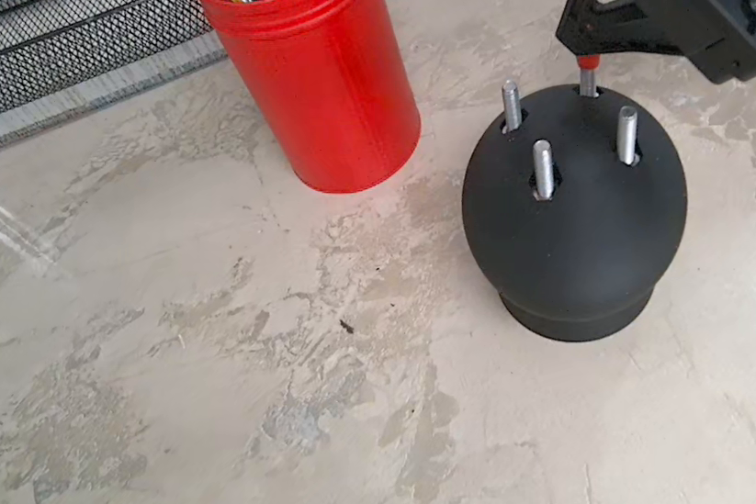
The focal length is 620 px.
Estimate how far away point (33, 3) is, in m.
0.506
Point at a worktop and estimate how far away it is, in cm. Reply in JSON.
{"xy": [558, 458], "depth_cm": 32.1}
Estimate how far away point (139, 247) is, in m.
0.458
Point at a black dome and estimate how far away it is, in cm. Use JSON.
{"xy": [571, 230], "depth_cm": 27.8}
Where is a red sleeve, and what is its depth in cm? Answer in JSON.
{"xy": [586, 64], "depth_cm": 28.5}
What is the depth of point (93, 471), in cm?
36.6
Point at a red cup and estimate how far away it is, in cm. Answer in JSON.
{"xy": [318, 75], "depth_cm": 36.9}
